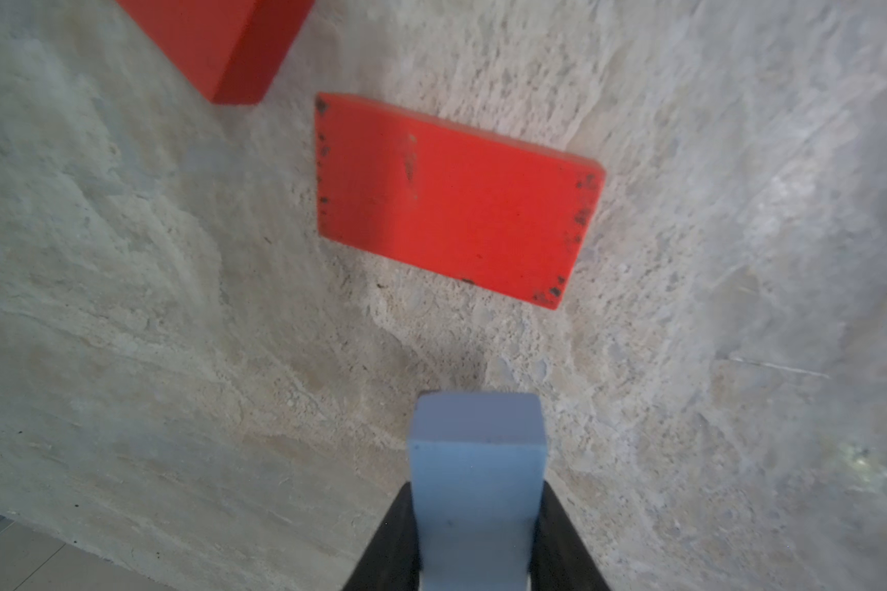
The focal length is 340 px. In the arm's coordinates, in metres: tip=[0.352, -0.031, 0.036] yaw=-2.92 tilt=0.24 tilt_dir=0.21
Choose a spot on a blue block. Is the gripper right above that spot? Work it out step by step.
Blue block: pixel (477, 471)
Where the gripper would land: (477, 492)
Gap right in the picture ≈ 0.004 m
Gap up in the picture ≈ 0.028 m
Picture right, in the arm's axes = (cos(yaw), sin(yaw)) = (cos(-2.92), sin(-2.92)) = (-0.976, -0.220)
Picture up, in the arm's axes = (-sin(yaw), cos(yaw)) = (0.220, -0.976)
Move = gap right · picture right + gap up · picture up = 0.004 · (-0.976, -0.220) + 0.028 · (0.220, -0.976) = (0.002, -0.028) m
New position = tip + move = (0.352, -0.031) + (0.002, -0.028) = (0.354, -0.059) m
Distance to move = √(0.002² + (-0.028)²) = 0.028 m
Lined up (within 0.02 m)? 0.028 ≥ 0.02, so no
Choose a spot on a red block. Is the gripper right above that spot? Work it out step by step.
Red block: pixel (212, 26)
Where the gripper would land: (477, 492)
Gap right in the picture ≈ -0.054 m
Gap up in the picture ≈ 0.102 m
Picture right, in the arm's axes = (cos(yaw), sin(yaw)) = (cos(-2.92), sin(-2.92)) = (-0.976, -0.220)
Picture up, in the arm's axes = (-sin(yaw), cos(yaw)) = (0.220, -0.976)
Move = gap right · picture right + gap up · picture up = -0.054 · (-0.976, -0.220) + 0.102 · (0.220, -0.976) = (0.075, -0.088) m
New position = tip + move = (0.352, -0.031) + (0.075, -0.088) = (0.427, -0.119) m
Distance to move = √(0.075² + (-0.088)²) = 0.116 m
Lined up (within 0.02 m)? 0.116 ≥ 0.02, so no
